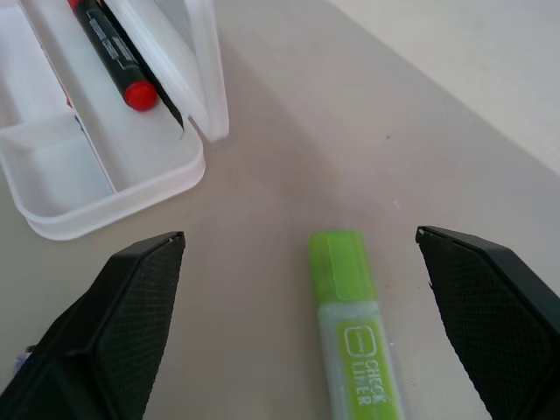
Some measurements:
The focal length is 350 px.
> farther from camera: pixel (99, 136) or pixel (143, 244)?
Pixel (99, 136), by depth.
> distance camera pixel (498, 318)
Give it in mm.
Approximately 68 mm.
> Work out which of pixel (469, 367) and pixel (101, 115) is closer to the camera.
Pixel (469, 367) is closer.
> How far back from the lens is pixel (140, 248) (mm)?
81 mm or so.
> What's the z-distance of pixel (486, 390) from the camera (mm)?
Roughly 71 mm.
